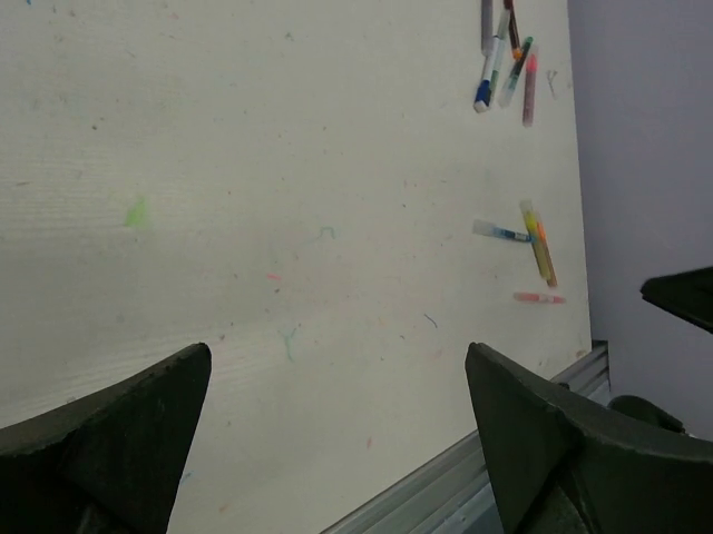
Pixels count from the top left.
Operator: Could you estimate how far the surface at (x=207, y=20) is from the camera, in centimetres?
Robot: 27.4
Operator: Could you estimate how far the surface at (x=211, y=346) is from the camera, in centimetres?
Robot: 27.1
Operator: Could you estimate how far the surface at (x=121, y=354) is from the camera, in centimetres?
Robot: 23.6
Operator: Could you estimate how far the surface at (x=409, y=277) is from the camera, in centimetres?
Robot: 40.6
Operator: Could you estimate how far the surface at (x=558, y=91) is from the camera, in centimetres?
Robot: 66.8
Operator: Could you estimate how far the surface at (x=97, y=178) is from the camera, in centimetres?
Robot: 23.0
